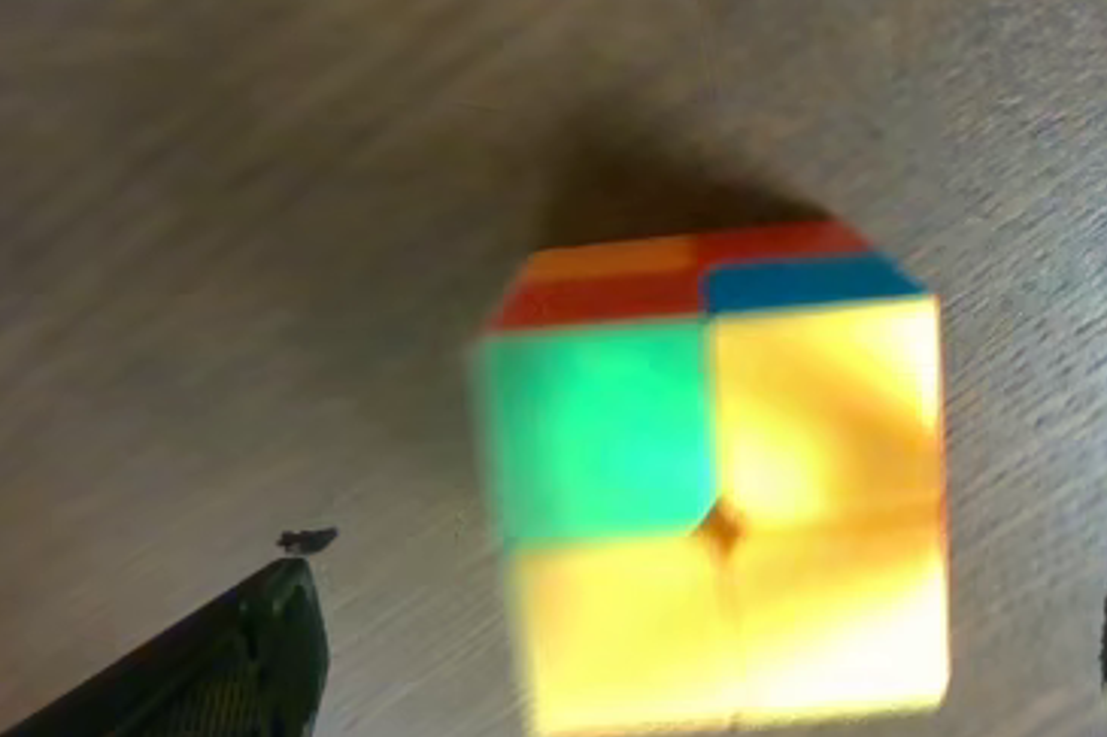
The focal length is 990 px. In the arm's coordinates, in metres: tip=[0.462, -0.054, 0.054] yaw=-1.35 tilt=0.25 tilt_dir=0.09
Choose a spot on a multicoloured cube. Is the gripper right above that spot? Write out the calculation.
Multicoloured cube: pixel (708, 368)
Spot straight below the gripper: (683, 549)
Offset right in the image ~ 0.002 m
Offset up in the image ~ 0.020 m
Image right, in the arm's axes = (cos(yaw), sin(yaw)) = (cos(-1.35), sin(-1.35)) = (0.219, -0.976)
Image up, in the arm's axes = (-sin(yaw), cos(yaw)) = (0.976, 0.219)
Move = offset right * image right + offset up * image up = 0.002 * (0.219, -0.976) + 0.020 * (0.976, 0.219) = (0.020, 0.002) m
New position = tip + move = (0.462, -0.054) + (0.020, 0.002) = (0.482, -0.052) m
Length of the move = sqrt(0.020**2 + 0.002**2) = 0.02010 m
Lined up (within 0.02 m)? 0.02010 >= 0.02, so no
